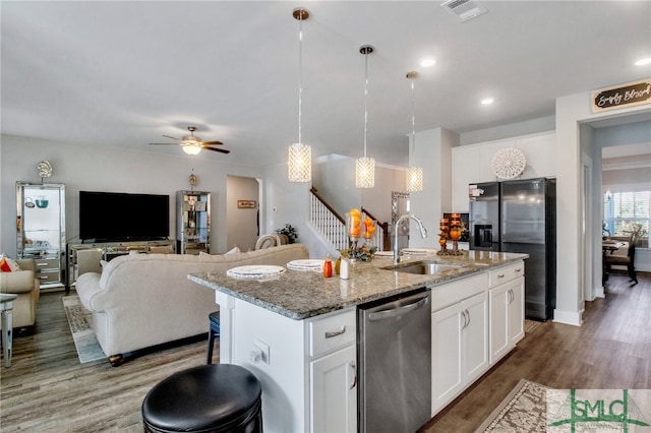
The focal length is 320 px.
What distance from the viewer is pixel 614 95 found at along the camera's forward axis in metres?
3.49

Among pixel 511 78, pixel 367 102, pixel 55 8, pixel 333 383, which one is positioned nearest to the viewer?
pixel 333 383

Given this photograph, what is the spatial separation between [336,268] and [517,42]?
237cm

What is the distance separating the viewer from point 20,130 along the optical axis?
5.20 metres

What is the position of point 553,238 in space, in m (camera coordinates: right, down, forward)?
(2.85, 0.27, 4.00)

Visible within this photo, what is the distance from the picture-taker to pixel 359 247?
2760mm

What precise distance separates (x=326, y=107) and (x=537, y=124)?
3.16 metres

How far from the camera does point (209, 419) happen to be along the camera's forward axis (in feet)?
3.79

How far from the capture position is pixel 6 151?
545cm

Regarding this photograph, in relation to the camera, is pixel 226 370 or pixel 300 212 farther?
pixel 300 212

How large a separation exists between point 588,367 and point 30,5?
5002mm

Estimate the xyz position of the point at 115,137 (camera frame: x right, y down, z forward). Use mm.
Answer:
(-3699, -1388, 5648)

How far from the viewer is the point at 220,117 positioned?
4.54 m

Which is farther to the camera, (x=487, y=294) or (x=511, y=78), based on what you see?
(x=511, y=78)

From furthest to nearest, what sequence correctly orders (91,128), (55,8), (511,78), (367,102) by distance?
(91,128) > (367,102) > (511,78) > (55,8)

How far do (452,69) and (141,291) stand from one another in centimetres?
355

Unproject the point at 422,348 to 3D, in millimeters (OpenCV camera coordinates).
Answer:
(557, 756, 1840)

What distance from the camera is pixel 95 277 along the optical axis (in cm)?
322

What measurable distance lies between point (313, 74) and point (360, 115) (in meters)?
1.45

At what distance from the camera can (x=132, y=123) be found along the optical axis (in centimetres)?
479

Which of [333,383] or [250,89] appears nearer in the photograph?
[333,383]

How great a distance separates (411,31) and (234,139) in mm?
4107

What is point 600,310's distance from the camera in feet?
14.4
